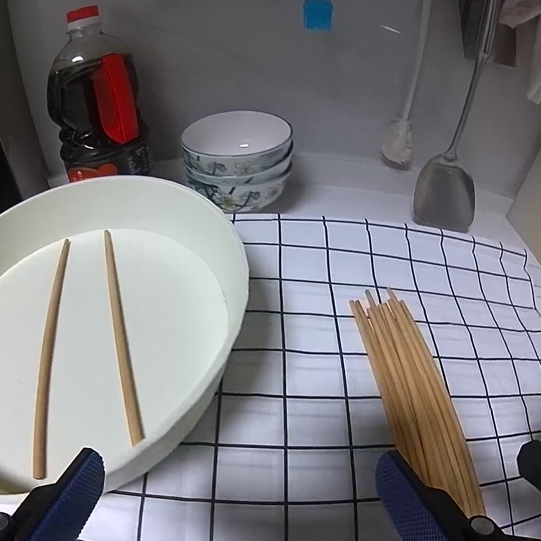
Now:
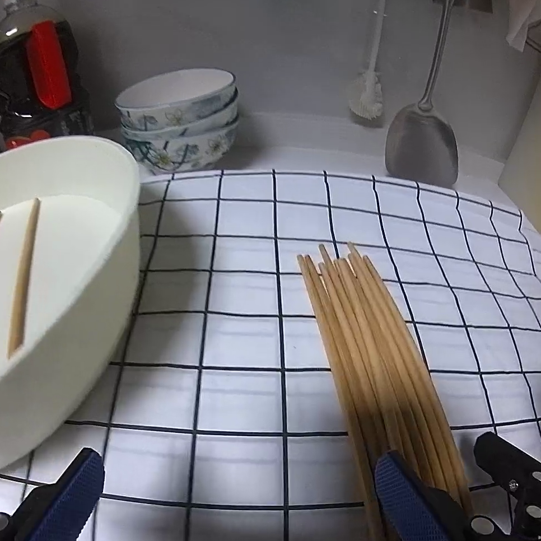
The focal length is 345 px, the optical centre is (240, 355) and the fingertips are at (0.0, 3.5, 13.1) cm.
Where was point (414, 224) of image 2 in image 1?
[438, 269]
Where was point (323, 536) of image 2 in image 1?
[376, 521]
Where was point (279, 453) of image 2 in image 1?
[346, 462]
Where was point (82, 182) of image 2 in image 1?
[157, 221]
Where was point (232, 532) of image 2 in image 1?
[304, 522]
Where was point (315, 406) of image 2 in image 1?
[370, 425]
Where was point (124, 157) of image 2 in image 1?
[209, 206]
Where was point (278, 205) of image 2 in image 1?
[330, 252]
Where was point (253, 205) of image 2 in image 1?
[310, 251]
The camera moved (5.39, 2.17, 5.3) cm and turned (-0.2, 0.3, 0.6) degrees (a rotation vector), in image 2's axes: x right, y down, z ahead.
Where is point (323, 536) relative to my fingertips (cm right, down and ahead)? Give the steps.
In image 1: (376, 521)
Lens distortion: too large to triangulate
Depth ≈ 14.7 cm
Right of the camera ≈ 4.0 cm
Down from the camera ≈ 8.7 cm
From the fingertips = (right, down, depth) − fingertips = (4.0, 8.7, 14.7) − (0.0, 3.5, 13.1) = (4.0, 5.2, 1.6) cm
Is that point where the fingertips would close? no
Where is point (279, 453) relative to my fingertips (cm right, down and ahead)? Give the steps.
In image 1: (346, 462)
Lens distortion: too large to triangulate
Depth ≈ 17.1 cm
Right of the camera ≈ 2.0 cm
Down from the camera ≈ 5.0 cm
From the fingertips = (right, down, depth) − fingertips = (2.0, 5.0, 17.1) − (0.0, 3.5, 13.1) = (2.0, 1.5, 4.0) cm
Is that point where the fingertips would close? no
